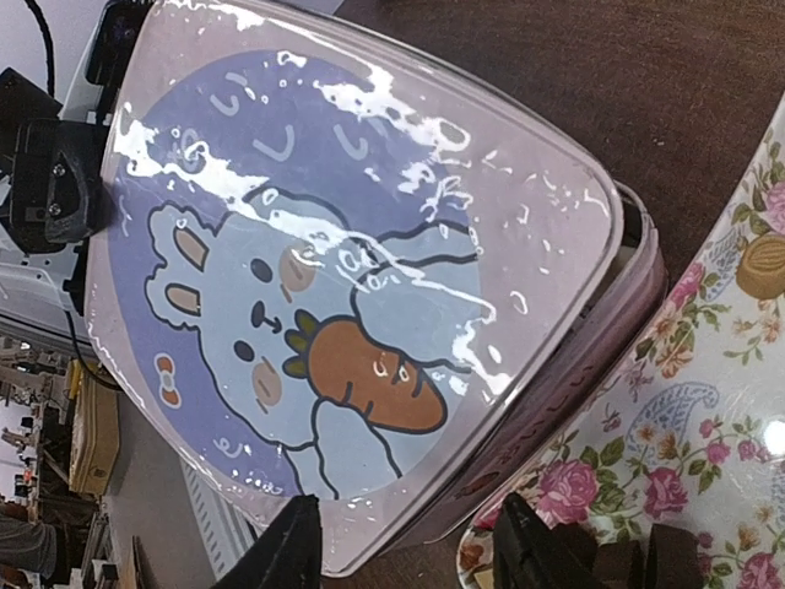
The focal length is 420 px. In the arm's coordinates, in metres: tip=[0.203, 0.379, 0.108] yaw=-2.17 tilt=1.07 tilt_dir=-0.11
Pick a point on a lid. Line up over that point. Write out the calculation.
Lid: pixel (352, 246)
Spot straight below the gripper: (539, 495)
Error right in the picture ≈ -0.003 m
Error up in the picture ≈ 0.070 m
Picture right, in the arm's axes = (cos(yaw), sin(yaw)) = (cos(-2.17), sin(-2.17)) = (-0.564, -0.826)
Picture up, in the arm's axes = (-sin(yaw), cos(yaw)) = (0.826, -0.564)
Move = error right × picture right + error up × picture up = -0.003 × (-0.564, -0.826) + 0.070 × (0.826, -0.564) = (0.060, -0.037) m
New position = tip + move = (0.203, 0.379) + (0.060, -0.037) = (0.263, 0.342) m
Distance to move = √(0.060² + (-0.037)²) = 0.070 m
Lined up before the move (within 0.02 m)? 0.070 ≥ 0.02, so no
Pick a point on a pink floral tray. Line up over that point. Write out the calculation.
Pink floral tray: pixel (677, 442)
Spot straight below the gripper: (539, 495)
Error right in the picture ≈ 0.058 m
Error up in the picture ≈ 0.012 m
Picture right, in the arm's axes = (cos(yaw), sin(yaw)) = (cos(-2.17), sin(-2.17)) = (-0.564, -0.826)
Picture up, in the arm's axes = (-sin(yaw), cos(yaw)) = (0.826, -0.564)
Move = error right × picture right + error up × picture up = 0.058 × (-0.564, -0.826) + 0.012 × (0.826, -0.564) = (-0.023, -0.055) m
New position = tip + move = (0.203, 0.379) + (-0.023, -0.055) = (0.180, 0.324) m
Distance to move = √((-0.023)² + (-0.055)²) = 0.060 m
Lined up before the move (within 0.02 m)? 0.060 ≥ 0.02, so no
